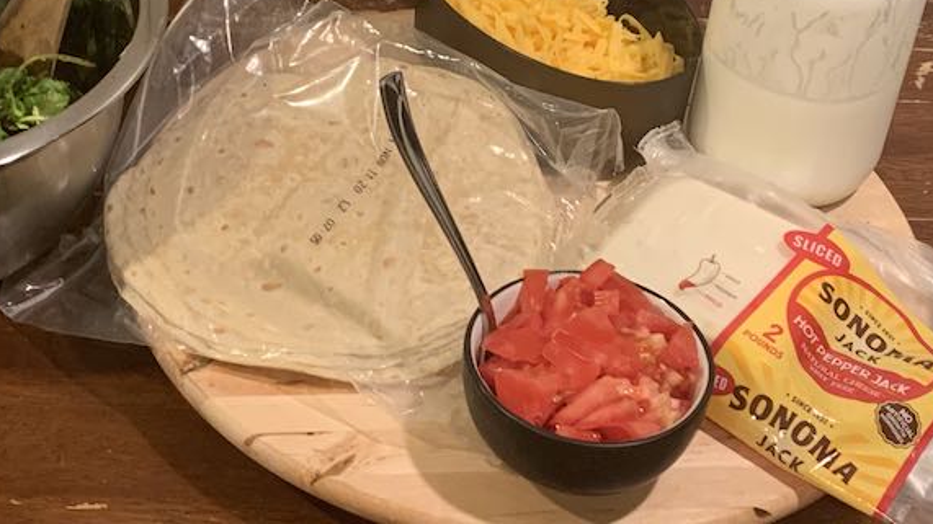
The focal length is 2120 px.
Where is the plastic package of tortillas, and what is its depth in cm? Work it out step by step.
Pixel: (316, 191)
Edges: (2, 289), (620, 147)
Size in pixels = √((620 − 2)² + (289 − 147)²) = 634 px
Physical size ≈ 28.7 cm
Distance from the camera = focal length × physical size / size in pixels = 2120 × 28.7 / 634 = 96.0 cm
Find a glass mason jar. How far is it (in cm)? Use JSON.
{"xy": [816, 8], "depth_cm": 93.5}
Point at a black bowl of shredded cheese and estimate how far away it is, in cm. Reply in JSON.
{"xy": [561, 23], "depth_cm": 102.8}
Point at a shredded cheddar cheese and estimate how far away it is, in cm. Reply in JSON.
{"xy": [543, 12], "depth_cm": 103.3}
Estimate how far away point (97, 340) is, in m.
0.952
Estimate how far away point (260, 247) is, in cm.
93.3
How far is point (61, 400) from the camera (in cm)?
92.5
